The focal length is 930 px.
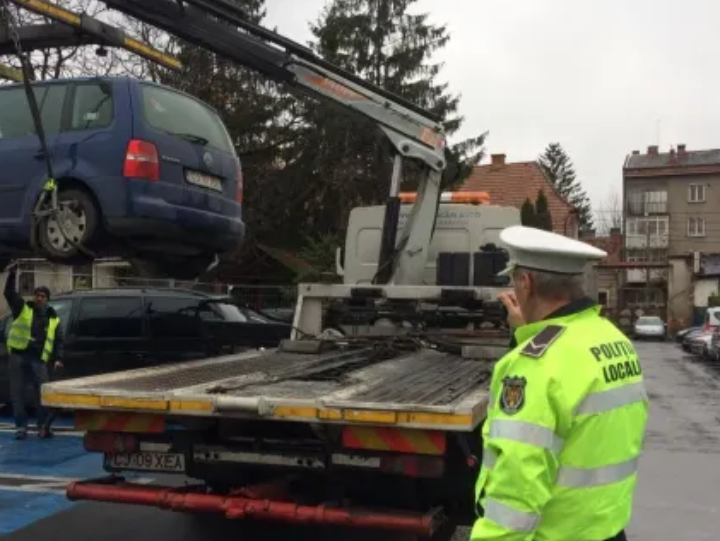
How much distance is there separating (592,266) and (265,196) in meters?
27.7

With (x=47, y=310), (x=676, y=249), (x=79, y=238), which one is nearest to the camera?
(x=79, y=238)

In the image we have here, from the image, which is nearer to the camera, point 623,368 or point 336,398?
point 623,368

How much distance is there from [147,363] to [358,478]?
6493 millimetres

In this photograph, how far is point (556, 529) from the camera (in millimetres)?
2549

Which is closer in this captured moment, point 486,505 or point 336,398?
point 486,505

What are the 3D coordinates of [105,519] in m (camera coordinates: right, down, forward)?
(-1.90, 1.85, 6.68)

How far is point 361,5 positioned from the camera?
113 feet

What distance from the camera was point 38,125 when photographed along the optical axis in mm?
6150

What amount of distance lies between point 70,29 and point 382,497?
13.4 feet

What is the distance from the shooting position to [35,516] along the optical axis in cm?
672

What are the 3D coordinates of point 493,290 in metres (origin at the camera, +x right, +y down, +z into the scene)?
(1.16, 0.18, 8.24)

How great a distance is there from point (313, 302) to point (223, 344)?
1386 mm

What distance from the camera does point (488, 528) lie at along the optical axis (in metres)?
2.46

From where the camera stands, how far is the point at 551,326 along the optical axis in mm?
2651

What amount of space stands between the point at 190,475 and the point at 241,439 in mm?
496

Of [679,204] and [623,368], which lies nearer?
[623,368]

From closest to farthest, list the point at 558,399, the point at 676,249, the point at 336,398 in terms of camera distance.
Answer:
the point at 558,399, the point at 336,398, the point at 676,249

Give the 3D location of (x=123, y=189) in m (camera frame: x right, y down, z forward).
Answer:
(-1.65, -0.57, 6.42)

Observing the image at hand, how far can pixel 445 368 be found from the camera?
6.53 m

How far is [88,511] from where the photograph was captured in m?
6.90

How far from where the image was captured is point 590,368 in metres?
2.56

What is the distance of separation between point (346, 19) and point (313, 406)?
3072 centimetres
